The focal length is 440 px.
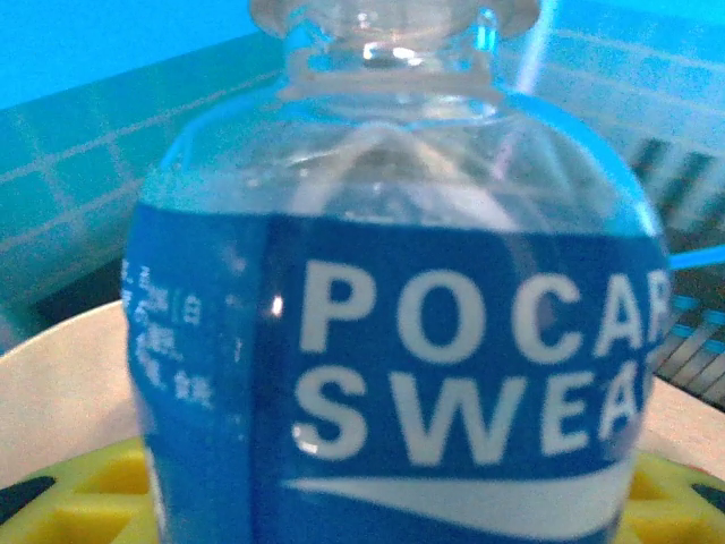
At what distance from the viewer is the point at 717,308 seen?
500 mm

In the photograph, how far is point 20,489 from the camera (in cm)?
6.0

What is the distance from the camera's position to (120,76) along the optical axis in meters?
0.245

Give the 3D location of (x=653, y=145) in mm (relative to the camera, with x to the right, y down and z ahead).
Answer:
(302, -131, 454)

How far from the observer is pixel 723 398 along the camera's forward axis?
1.813ft

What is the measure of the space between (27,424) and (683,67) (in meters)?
0.584

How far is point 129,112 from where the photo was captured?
0.849 feet

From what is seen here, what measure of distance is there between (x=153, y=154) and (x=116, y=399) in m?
0.165

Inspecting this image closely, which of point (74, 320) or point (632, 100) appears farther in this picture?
point (632, 100)

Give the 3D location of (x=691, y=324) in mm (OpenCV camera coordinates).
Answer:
(399, 65, 529)

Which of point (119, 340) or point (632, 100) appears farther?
point (632, 100)

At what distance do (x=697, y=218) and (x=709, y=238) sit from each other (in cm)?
2.7

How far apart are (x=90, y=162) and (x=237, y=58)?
4.71 inches

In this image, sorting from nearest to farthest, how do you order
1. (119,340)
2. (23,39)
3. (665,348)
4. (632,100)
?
1. (23,39)
2. (119,340)
3. (632,100)
4. (665,348)

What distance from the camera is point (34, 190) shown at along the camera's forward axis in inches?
9.33

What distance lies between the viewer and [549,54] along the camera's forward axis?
467mm

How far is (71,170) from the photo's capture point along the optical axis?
0.248 meters

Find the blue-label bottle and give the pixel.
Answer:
(397, 374)
